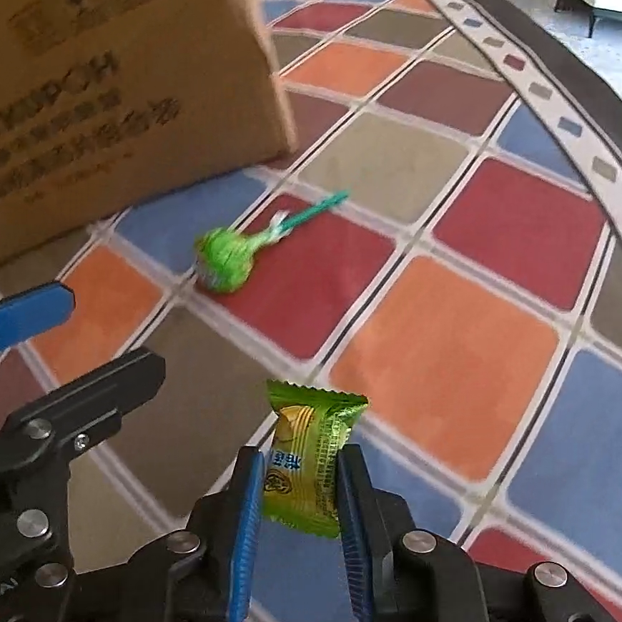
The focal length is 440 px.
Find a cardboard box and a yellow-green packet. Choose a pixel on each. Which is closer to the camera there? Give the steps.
Cardboard box: at (111, 74), depth ≈ 15.3 cm
Yellow-green packet: at (314, 420), depth ≈ 11.5 cm
Depths: 11.5 < 15.3
Answer: yellow-green packet
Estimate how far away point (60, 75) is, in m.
0.14
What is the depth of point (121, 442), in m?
0.17
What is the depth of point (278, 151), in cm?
21.3
